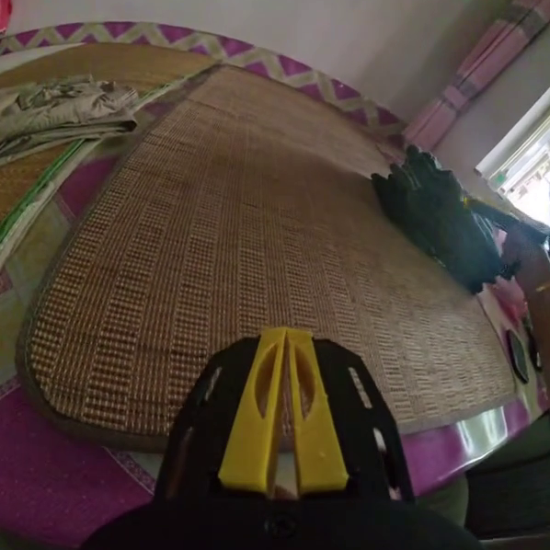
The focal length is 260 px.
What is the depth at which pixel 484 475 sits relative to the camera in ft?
2.26

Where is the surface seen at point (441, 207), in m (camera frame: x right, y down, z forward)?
(0.388, -0.177, 0.540)

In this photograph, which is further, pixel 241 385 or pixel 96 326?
pixel 96 326

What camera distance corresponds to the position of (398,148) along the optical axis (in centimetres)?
169.1

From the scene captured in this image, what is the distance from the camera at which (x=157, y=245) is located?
0.29m

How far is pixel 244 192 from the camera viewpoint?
42.6 cm

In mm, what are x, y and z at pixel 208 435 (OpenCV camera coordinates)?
(-21, 46, 65)

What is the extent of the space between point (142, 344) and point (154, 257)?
0.10m

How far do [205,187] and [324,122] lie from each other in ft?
3.07

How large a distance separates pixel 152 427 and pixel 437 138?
208.0 cm

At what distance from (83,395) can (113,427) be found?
35mm

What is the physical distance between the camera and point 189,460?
0.06 m

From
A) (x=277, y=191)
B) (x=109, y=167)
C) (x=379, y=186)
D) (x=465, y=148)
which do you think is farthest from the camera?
(x=465, y=148)

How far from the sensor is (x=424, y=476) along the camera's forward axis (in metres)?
0.22

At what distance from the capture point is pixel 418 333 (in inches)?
15.30

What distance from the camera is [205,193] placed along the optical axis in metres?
0.39

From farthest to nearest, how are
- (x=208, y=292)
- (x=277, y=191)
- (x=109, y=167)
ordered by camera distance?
(x=277, y=191) → (x=109, y=167) → (x=208, y=292)

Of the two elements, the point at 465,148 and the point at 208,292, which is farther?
the point at 465,148

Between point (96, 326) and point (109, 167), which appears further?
point (109, 167)

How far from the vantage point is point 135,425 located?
16.2cm

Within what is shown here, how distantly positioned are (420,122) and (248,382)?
203.6cm

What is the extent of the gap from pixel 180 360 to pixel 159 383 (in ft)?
0.10

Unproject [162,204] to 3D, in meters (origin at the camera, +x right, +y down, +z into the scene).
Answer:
(-0.151, -0.099, 0.333)
